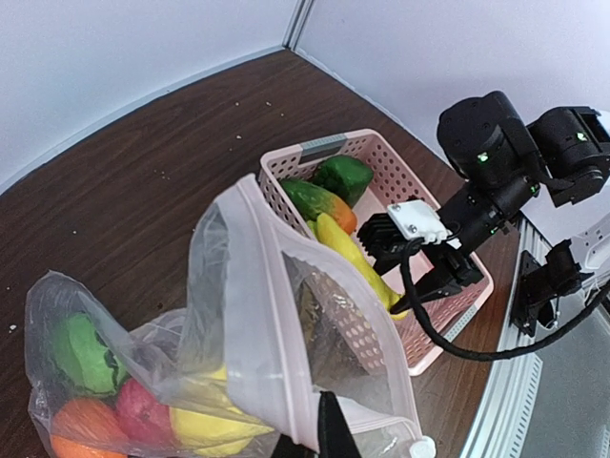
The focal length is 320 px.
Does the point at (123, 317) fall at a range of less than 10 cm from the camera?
no
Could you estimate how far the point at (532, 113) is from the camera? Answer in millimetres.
Roughly 510 mm from the viewpoint.
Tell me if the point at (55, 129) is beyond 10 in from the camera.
yes
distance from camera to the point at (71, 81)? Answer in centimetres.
It's about 32.2 cm away.
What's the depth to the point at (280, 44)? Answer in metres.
I'd say 0.694 m.
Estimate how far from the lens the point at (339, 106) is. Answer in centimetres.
About 61.4 cm.
